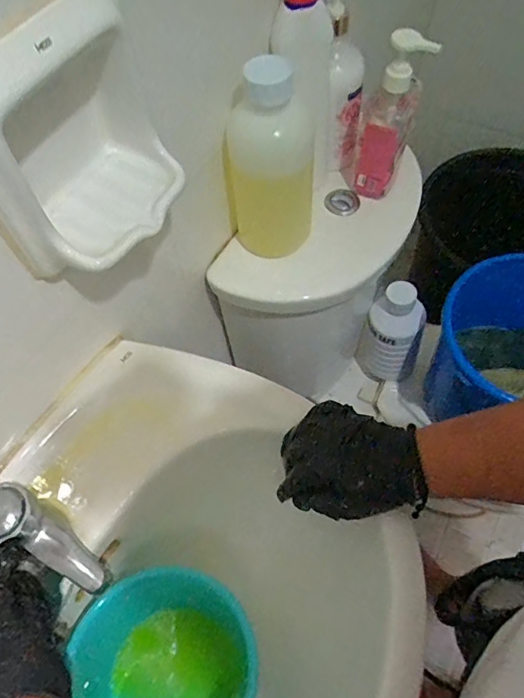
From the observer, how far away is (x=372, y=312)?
82.0 centimetres

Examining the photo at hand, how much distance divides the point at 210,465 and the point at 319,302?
0.261 m

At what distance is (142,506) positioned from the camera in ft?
1.520

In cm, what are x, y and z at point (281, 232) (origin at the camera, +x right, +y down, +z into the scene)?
(2.5, -15.4, 64.3)

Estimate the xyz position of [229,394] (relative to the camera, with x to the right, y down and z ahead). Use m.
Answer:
(-0.032, 0.046, 0.489)

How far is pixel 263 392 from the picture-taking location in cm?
48.7

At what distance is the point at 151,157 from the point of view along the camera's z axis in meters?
0.405

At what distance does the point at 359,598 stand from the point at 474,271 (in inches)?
21.55

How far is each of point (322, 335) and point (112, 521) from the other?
0.611 metres

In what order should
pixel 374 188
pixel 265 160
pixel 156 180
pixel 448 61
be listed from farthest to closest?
pixel 374 188
pixel 448 61
pixel 265 160
pixel 156 180

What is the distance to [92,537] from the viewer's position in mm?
433

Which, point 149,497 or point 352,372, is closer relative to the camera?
point 149,497

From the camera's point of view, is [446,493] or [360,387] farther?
[360,387]

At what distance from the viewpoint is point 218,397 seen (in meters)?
0.489

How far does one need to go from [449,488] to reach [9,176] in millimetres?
378

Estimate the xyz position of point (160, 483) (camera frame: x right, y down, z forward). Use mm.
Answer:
(-97, 129, 469)

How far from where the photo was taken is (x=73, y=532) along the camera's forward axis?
1.397 feet

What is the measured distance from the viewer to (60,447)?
455mm

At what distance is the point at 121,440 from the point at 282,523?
0.177 meters

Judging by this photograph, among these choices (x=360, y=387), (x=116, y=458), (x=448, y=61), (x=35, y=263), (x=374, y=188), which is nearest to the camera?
(x=35, y=263)

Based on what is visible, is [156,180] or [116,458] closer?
[156,180]

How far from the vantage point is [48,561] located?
1.278 feet

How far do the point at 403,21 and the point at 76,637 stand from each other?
0.764m
